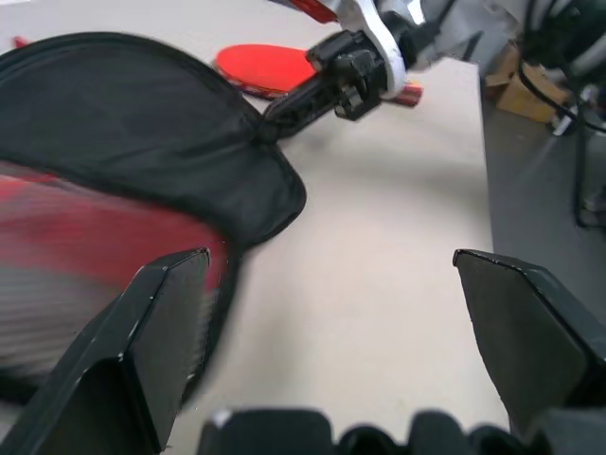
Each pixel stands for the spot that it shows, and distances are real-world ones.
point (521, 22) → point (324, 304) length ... 10 in.
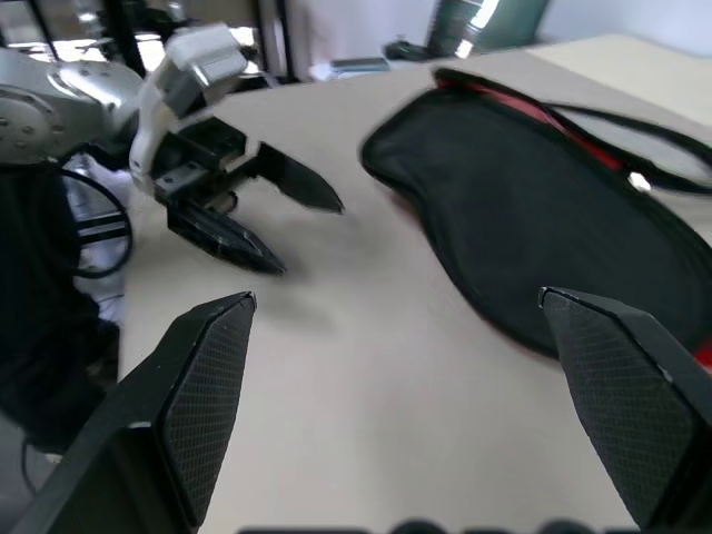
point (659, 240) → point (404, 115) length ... 9 in.
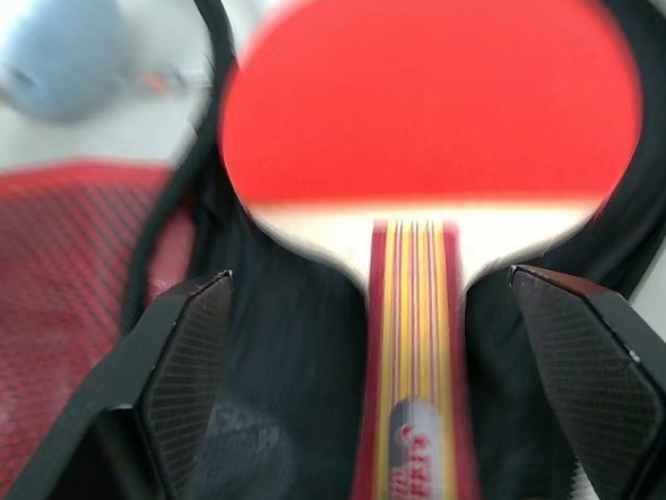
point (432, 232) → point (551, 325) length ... 2 in.
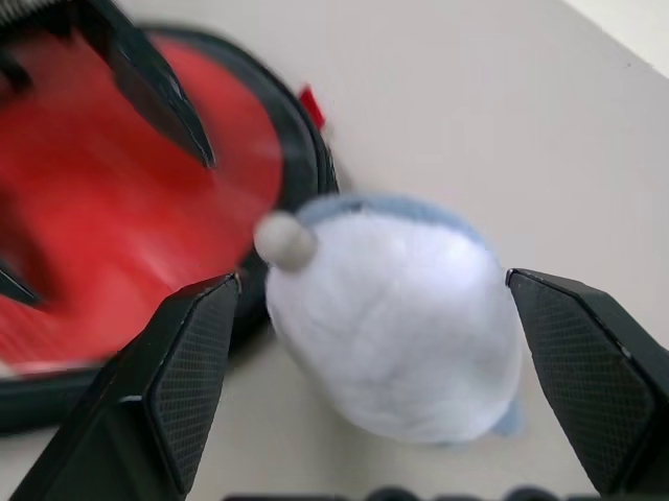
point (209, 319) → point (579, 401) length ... 3 in.
